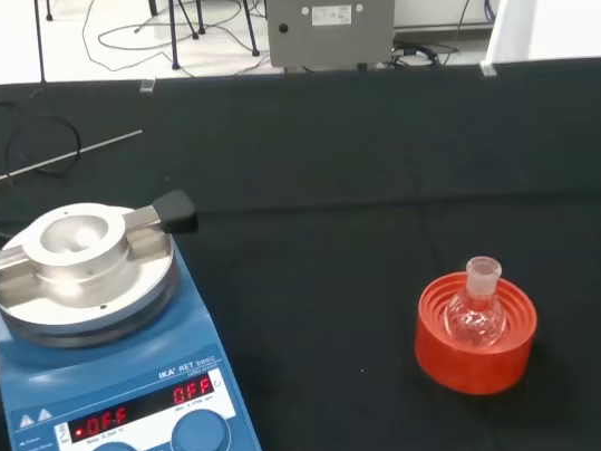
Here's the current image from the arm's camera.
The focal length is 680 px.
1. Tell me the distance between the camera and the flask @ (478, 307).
The depth is 54.5 cm.
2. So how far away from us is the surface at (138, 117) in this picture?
Approximately 92.2 cm.
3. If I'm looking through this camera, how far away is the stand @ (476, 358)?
Its depth is about 52.5 cm.
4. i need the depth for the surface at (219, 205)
It's 76.2 cm away.
